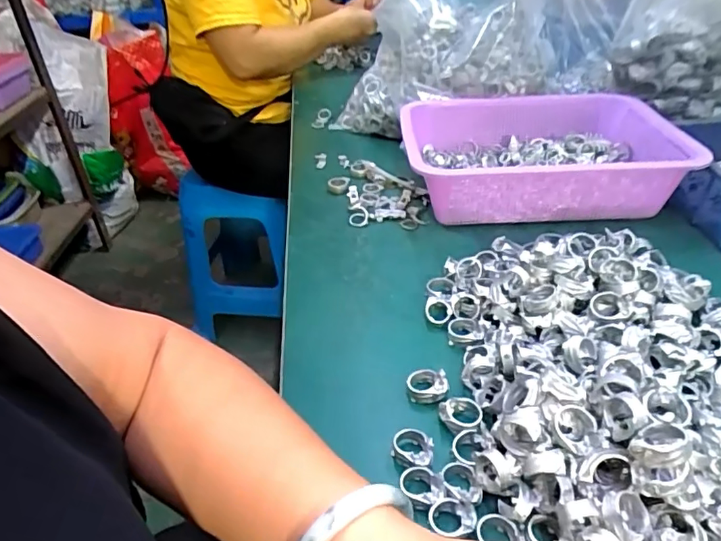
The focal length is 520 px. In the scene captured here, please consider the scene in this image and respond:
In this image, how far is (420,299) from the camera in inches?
18.44

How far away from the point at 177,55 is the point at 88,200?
945 millimetres

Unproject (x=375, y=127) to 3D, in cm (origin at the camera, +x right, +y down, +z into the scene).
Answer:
(2.3, -21.5, 77.6)

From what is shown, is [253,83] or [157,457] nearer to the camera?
[157,457]

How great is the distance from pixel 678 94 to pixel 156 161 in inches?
73.93

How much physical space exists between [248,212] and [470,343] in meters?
0.897

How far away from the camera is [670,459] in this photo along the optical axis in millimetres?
263

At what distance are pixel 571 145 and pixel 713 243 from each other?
0.189m

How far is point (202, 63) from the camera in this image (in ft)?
3.412

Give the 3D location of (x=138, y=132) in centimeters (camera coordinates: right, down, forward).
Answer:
(-86.0, -53.6, 201.0)

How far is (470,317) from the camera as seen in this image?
0.440 m

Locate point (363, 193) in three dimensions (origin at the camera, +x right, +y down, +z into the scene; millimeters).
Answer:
(4, -94, 635)

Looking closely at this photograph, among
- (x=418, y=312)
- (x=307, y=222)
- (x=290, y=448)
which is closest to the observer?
(x=290, y=448)

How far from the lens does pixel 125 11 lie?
2.450 metres

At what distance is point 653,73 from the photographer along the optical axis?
67.5 centimetres

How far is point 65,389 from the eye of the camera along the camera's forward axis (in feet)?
0.761

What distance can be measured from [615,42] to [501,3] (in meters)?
0.172

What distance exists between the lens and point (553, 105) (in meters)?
0.673

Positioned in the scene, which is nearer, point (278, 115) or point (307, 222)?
point (307, 222)

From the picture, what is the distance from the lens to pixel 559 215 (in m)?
0.562

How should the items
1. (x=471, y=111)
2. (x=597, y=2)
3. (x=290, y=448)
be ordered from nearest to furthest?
(x=290, y=448), (x=471, y=111), (x=597, y=2)

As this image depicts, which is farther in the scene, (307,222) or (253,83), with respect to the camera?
(253,83)

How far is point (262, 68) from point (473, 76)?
0.446 metres
